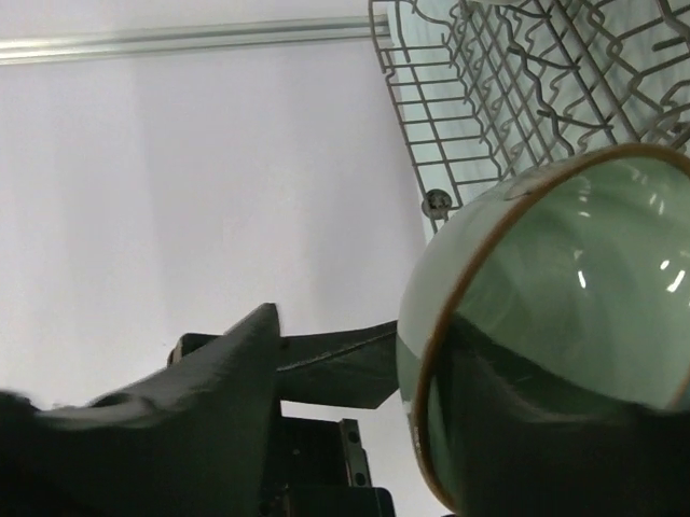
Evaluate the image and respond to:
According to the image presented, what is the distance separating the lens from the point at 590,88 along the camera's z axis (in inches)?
13.49

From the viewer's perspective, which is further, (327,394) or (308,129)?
(308,129)

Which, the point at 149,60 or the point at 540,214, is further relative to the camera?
the point at 149,60

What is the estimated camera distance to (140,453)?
0.188ft

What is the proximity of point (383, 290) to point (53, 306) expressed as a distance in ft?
1.73

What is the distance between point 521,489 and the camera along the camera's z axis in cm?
6.9

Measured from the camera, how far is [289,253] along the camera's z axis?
2.590 ft

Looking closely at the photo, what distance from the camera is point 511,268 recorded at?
0.522 ft

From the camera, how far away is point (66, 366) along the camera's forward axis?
72.4 cm

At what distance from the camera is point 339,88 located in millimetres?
835

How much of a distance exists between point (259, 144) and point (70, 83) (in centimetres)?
32.4

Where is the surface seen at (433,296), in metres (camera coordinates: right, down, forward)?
(0.022, 0.010, 0.116)

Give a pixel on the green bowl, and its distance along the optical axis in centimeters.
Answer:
(564, 311), 16.4 centimeters

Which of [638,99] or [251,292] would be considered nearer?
[638,99]

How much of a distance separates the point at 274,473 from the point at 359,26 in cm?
80.5

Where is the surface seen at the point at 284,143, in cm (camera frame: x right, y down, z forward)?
(-10.6, -20.0, 81.0)

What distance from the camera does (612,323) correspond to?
160mm

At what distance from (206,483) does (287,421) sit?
5.43 inches
